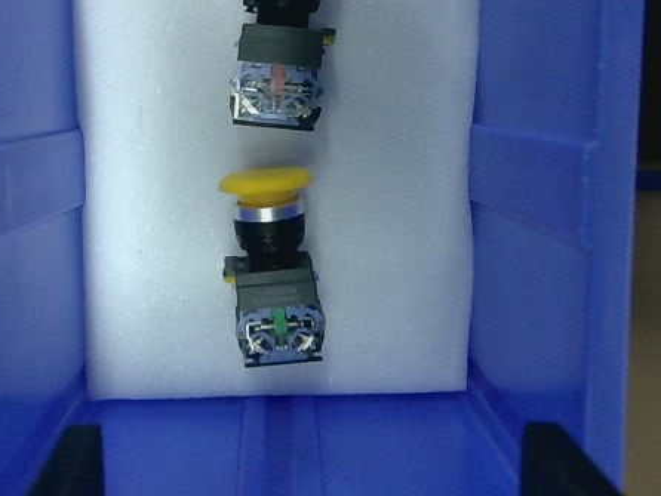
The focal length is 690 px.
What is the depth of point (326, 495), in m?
0.246
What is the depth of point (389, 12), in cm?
29.2
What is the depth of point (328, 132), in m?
0.298
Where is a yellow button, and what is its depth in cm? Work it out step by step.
Pixel: (258, 187)
Opposite edges: (220, 187), (303, 187)
Size in pixels = 303 - 220 = 83 px
Real size ≈ 3.3 cm
Distance from the camera = focal length * real size / size in pixels = 690 * 3.3 / 83 = 27.4 cm
